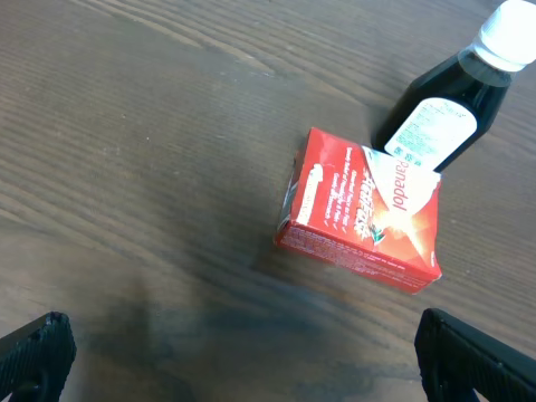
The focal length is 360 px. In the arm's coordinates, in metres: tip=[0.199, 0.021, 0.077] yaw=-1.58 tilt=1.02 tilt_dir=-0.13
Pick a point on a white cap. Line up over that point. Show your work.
White cap: at (517, 34)
Going straight down, the gripper lands at: (196, 371)
Error right in the image ~ 0.134 m
Error up in the image ~ 0.140 m
Image right, in the arm's axes = (cos(yaw), sin(yaw)) = (cos(-1.58), sin(-1.58)) = (-0.009, -1.000)
Image up, in the arm's axes = (-sin(yaw), cos(yaw)) = (1.000, -0.009)
Move = error right * image right + error up * image up = 0.134 * (-0.009, -1.000) + 0.140 * (1.000, -0.009) = (0.139, -0.135) m
Goal = tip + move = (0.199, 0.021) + (0.139, -0.135) = (0.338, -0.114) m
Length of the move = sqrt(0.139**2 + (-0.135)**2) = 0.194 m
Lined up already (within 0.02 m)? 0.194 >= 0.02, so no
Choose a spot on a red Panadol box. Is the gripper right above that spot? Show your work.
Red Panadol box: at (359, 217)
Going straight down, the gripper lands at: (196, 371)
Error right in the image ~ 0.079 m
Error up in the image ~ 0.075 m
Image right, in the arm's axes = (cos(yaw), sin(yaw)) = (cos(-1.58), sin(-1.58)) = (-0.009, -1.000)
Image up, in the arm's axes = (-sin(yaw), cos(yaw)) = (1.000, -0.009)
Move = error right * image right + error up * image up = 0.079 * (-0.009, -1.000) + 0.075 * (1.000, -0.009) = (0.074, -0.080) m
Goal = tip + move = (0.199, 0.021) + (0.074, -0.080) = (0.273, -0.059) m
Length of the move = sqrt(0.074**2 + (-0.080)**2) = 0.109 m
Lined up (within 0.02 m)? 0.109 >= 0.02, so no
